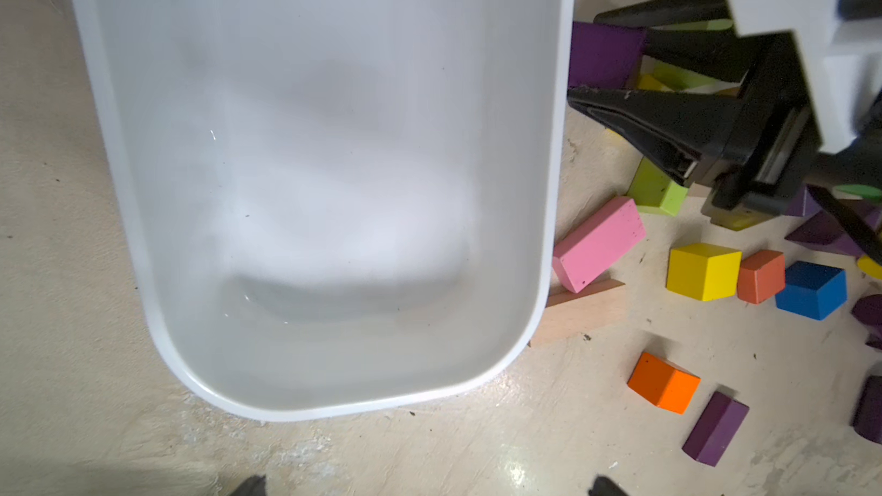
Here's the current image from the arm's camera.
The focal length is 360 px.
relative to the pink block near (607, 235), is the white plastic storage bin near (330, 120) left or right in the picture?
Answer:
left
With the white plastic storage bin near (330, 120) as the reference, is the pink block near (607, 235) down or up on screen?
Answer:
down
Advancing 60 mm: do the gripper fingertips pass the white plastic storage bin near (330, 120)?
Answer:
no
